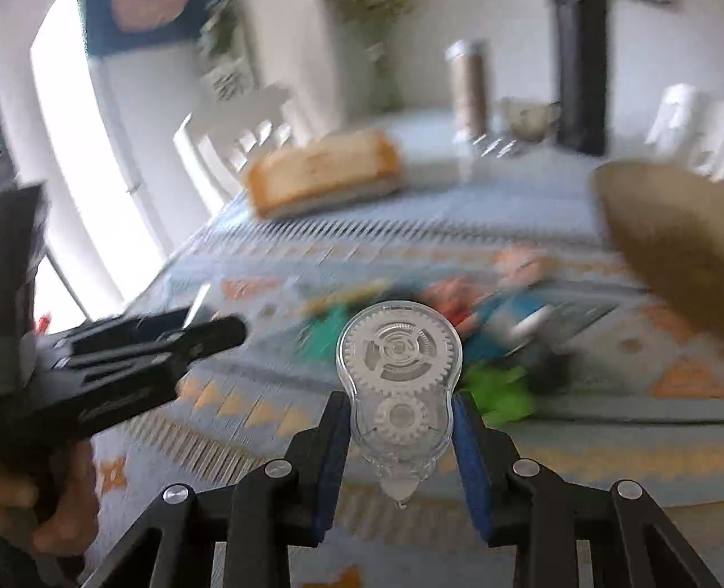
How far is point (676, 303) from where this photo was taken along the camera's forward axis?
200 mm

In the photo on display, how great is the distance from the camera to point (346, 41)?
31.33 inches

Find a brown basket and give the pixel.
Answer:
(705, 257)

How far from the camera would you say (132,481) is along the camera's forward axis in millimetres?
177

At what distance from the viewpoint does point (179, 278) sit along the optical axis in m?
0.370

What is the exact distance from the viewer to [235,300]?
0.311 m

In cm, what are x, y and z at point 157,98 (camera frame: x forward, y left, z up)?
(86.1, 67.5, 63.5)

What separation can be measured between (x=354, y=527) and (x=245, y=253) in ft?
1.018

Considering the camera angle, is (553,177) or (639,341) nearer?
(639,341)

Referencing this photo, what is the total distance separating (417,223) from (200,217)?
40.49 inches

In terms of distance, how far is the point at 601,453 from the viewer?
14.0 cm

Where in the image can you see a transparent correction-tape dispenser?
(400, 381)

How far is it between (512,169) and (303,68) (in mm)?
684

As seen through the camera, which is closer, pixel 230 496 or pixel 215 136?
pixel 230 496

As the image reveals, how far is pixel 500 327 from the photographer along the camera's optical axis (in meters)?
0.179

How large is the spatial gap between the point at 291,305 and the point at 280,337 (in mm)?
37

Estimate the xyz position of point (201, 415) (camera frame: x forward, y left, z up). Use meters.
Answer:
(0.215, 0.113, -0.082)

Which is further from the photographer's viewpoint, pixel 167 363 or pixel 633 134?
pixel 633 134

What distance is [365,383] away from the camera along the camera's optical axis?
0.125m
